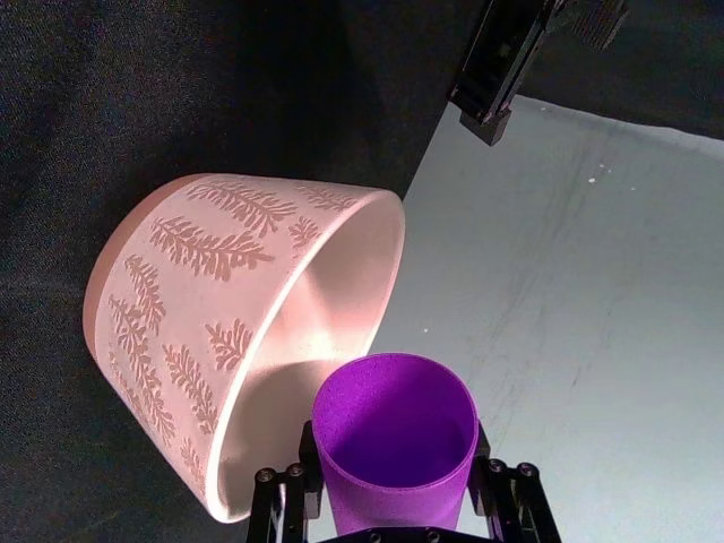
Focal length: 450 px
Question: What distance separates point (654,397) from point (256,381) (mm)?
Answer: About 641mm

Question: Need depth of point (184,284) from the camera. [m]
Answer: About 0.128m

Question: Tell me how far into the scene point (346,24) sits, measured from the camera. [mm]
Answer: About 232mm

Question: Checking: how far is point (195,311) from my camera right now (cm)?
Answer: About 12.2cm

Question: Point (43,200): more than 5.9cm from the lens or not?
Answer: Yes

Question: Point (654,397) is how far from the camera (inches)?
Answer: About 25.0in

